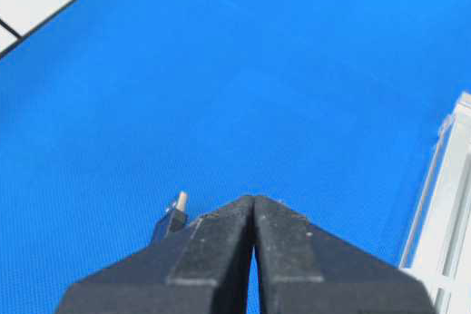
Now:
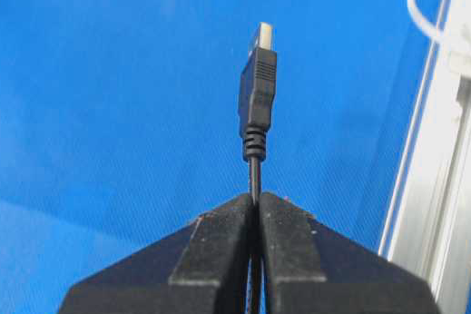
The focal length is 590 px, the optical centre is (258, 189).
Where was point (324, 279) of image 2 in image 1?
on the gripper
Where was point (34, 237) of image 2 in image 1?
out of view
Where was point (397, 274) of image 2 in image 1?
on the gripper
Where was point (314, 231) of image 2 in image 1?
on the gripper
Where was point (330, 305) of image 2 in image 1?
on the gripper
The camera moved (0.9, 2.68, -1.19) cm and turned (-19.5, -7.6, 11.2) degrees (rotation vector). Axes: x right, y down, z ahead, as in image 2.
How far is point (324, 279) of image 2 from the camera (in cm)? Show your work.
Match in image 1: it moves with the camera, so can't triangulate
Depth by eye: about 9.4 cm
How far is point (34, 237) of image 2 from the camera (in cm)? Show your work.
Match in image 1: out of view, so can't triangulate
Depth by eye: about 22.9 cm
